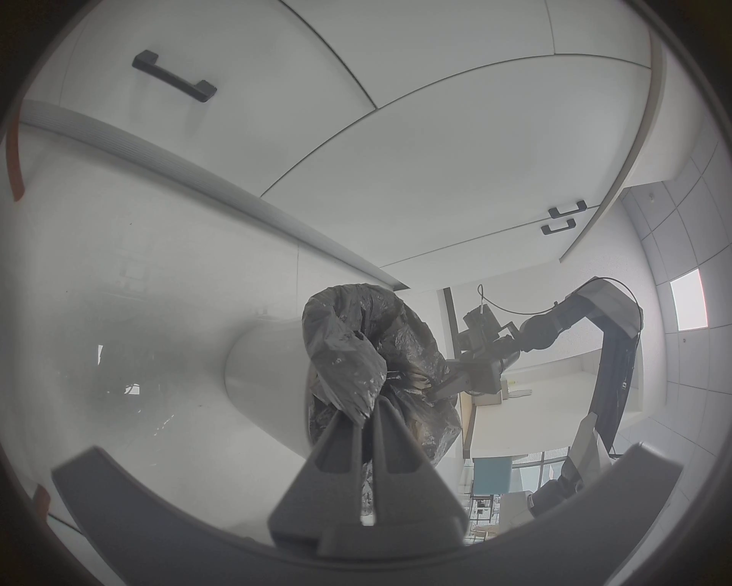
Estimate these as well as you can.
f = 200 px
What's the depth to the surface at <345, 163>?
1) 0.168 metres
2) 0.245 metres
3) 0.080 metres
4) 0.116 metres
2
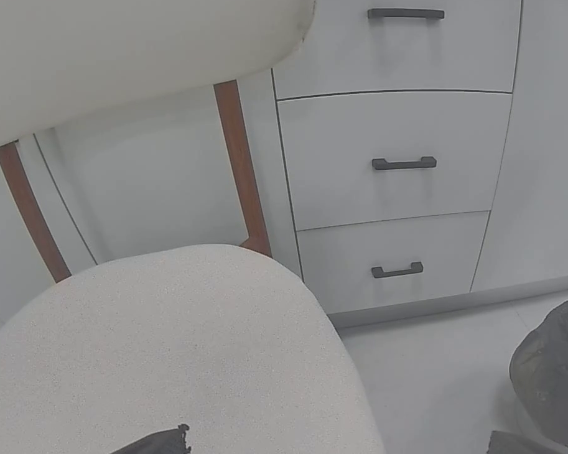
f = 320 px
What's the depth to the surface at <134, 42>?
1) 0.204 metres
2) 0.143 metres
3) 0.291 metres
3
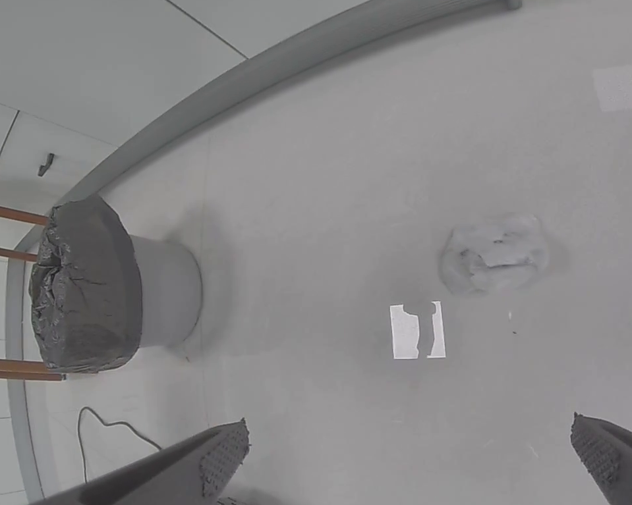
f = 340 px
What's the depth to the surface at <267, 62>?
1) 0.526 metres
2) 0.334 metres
1
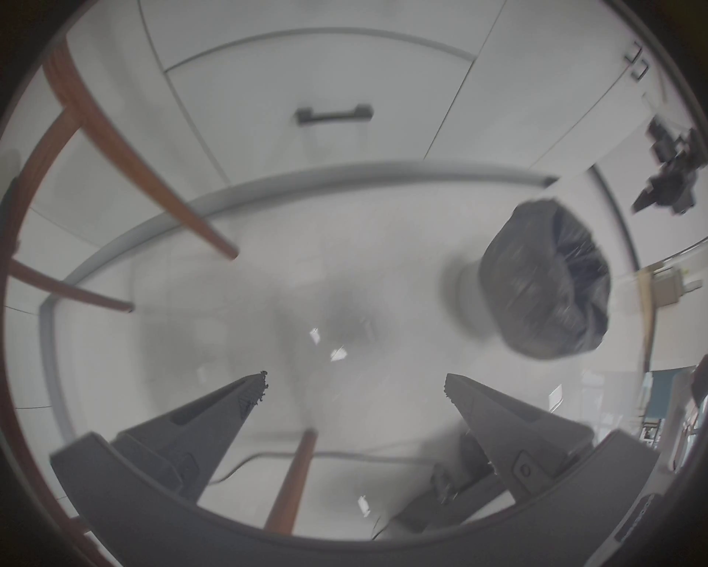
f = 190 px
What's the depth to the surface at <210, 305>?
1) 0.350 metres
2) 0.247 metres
1
